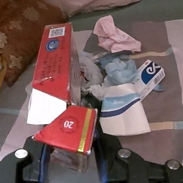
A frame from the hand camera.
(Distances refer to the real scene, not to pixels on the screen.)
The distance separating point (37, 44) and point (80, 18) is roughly 27.3 cm.
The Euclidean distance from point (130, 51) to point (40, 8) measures 43.7 cm.
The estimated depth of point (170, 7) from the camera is 56.6 cm.
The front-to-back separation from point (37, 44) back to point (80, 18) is 15.0 cm.
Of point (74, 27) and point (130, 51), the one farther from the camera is point (74, 27).
